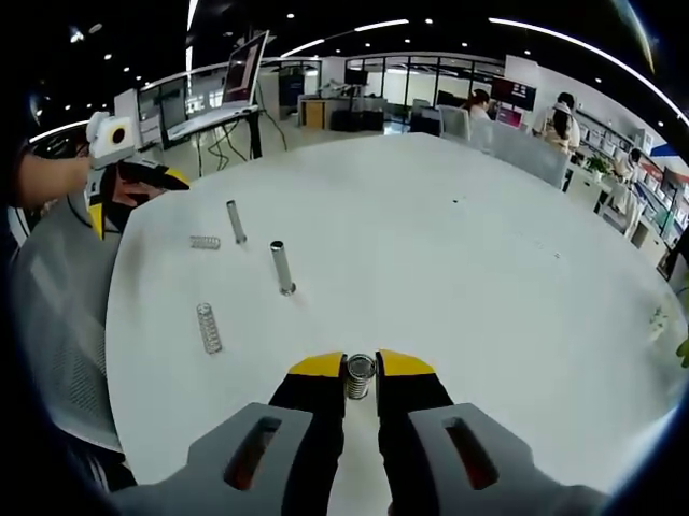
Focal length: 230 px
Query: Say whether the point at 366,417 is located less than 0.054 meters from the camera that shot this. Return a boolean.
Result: false
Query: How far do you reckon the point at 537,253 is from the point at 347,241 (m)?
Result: 0.306
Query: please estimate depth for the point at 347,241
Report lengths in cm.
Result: 28.3
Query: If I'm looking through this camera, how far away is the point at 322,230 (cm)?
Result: 29.9
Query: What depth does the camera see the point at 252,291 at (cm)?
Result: 21.4
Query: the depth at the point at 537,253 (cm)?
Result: 27.9
